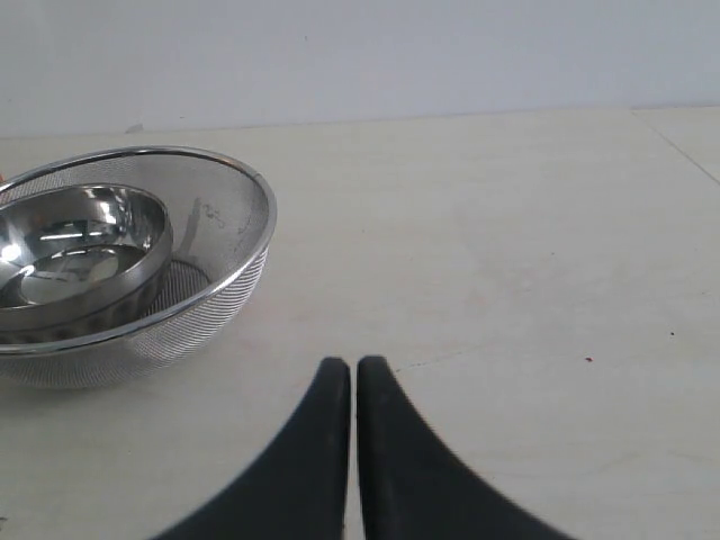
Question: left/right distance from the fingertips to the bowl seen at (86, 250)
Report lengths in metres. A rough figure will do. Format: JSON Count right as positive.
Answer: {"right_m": -0.19}

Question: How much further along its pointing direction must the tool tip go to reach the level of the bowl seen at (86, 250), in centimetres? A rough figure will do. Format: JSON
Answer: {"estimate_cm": 27}

